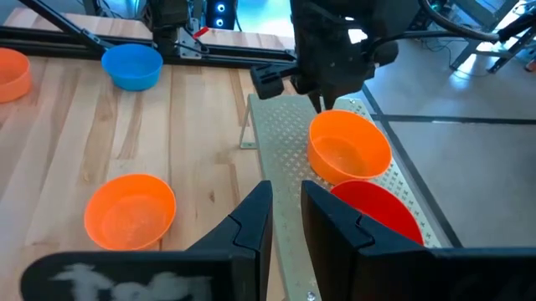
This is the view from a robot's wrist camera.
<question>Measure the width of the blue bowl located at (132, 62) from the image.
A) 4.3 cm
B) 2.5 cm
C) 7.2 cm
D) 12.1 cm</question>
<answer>D</answer>
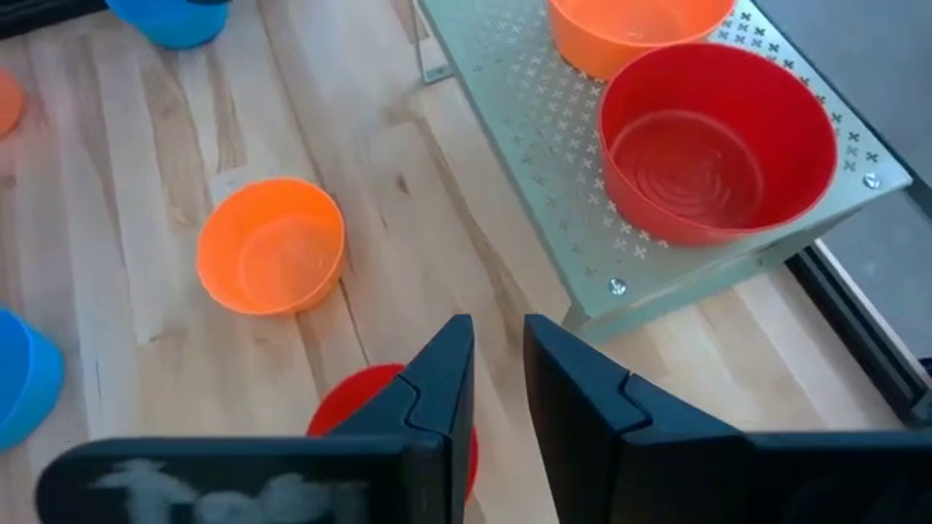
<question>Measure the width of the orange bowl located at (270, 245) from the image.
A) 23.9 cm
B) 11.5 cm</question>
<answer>B</answer>
